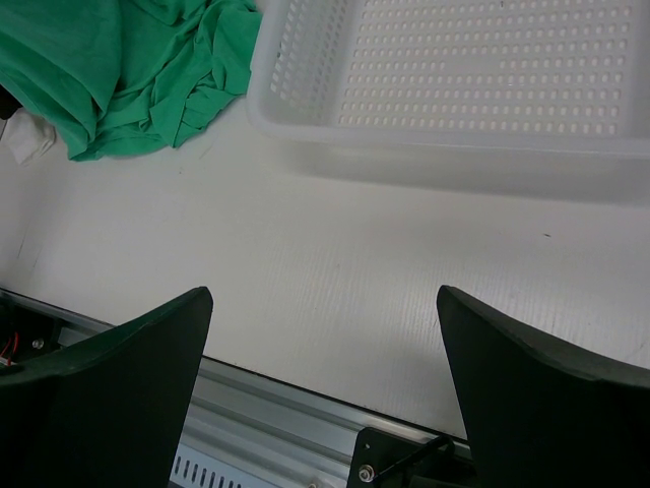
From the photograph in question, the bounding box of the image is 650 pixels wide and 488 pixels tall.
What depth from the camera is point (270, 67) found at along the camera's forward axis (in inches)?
13.80

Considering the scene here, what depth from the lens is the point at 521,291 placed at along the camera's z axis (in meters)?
0.33

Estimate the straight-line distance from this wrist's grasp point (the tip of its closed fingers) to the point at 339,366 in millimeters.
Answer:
245

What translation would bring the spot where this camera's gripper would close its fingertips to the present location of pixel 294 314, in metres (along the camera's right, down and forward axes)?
(-0.031, 0.048, 0.253)

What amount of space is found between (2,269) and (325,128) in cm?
55.5

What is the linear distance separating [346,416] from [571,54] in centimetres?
38.8

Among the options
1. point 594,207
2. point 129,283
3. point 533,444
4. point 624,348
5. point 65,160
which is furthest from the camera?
point 65,160

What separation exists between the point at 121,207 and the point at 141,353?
48.2 centimetres

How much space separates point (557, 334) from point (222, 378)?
12.53 inches

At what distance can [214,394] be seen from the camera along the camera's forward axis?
414 mm

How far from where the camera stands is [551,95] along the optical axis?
0.35m

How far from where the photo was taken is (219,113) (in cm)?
49.1

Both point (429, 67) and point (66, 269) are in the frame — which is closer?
point (429, 67)

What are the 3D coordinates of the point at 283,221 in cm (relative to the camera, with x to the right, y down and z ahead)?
(-4.6, -3.1, 42.8)

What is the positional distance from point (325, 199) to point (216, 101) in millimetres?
186

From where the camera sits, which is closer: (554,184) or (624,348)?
(624,348)

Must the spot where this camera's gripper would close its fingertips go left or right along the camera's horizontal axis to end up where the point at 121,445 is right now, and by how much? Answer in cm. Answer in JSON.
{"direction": "left", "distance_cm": 4.4}

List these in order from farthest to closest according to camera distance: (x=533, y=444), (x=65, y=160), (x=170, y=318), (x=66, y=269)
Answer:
(x=65, y=160) → (x=66, y=269) → (x=170, y=318) → (x=533, y=444)

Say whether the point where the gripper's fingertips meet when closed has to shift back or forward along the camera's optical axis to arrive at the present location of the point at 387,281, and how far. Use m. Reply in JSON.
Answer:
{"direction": "forward", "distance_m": 0.227}

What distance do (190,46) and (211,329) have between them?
1.148ft

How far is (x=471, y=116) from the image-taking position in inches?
14.77

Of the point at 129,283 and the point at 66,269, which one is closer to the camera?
the point at 129,283

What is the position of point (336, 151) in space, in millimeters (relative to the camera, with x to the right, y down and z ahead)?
(11, -104, 423)

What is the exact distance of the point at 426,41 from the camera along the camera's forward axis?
409 mm

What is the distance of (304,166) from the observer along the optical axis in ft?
1.42

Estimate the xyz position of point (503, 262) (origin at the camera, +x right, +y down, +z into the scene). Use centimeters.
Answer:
(15.4, 1.2, 34.4)

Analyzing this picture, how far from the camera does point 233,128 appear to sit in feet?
1.57
